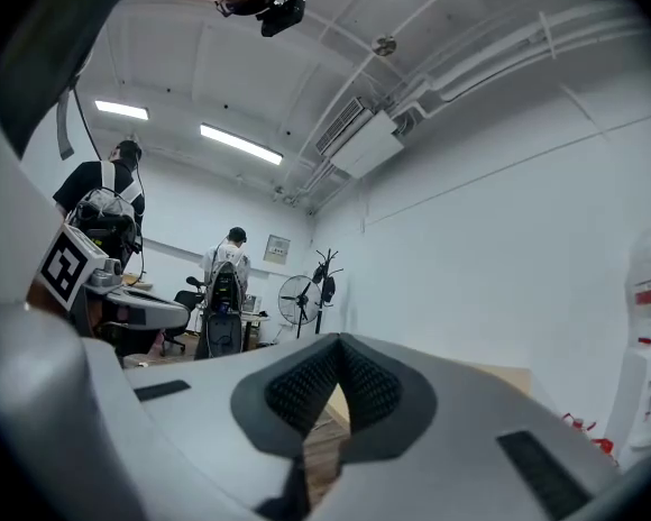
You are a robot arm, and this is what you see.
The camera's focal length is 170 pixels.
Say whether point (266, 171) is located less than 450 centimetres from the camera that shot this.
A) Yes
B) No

A) Yes

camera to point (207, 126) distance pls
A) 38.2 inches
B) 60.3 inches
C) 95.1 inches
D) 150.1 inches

B) 60.3 inches

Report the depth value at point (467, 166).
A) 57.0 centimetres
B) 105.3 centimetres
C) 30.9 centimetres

B) 105.3 centimetres

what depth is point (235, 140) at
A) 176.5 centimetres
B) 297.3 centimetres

A) 176.5 centimetres

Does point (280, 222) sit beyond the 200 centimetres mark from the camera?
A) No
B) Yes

B) Yes

